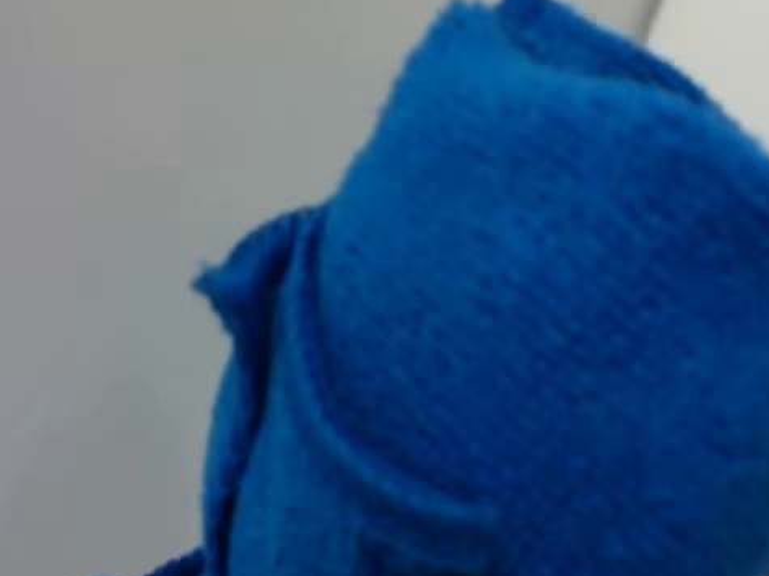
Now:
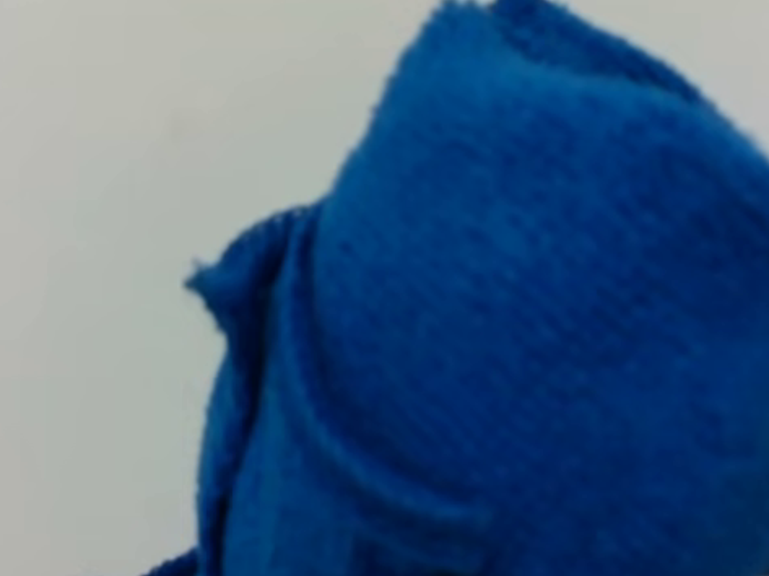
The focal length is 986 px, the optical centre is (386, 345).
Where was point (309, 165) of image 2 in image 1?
out of view
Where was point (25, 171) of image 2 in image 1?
out of view
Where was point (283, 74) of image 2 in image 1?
out of view
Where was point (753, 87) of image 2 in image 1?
out of view
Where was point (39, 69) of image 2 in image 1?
out of view
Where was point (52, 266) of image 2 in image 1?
out of view
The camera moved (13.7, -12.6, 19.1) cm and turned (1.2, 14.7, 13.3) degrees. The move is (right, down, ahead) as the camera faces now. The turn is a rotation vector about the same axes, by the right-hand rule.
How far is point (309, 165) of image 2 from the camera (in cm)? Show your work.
In image 1: out of view, so can't triangulate
Depth by eye ≈ 27.0 cm
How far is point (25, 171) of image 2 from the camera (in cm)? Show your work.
In image 1: out of view, so can't triangulate
Depth by eye ≈ 33.3 cm
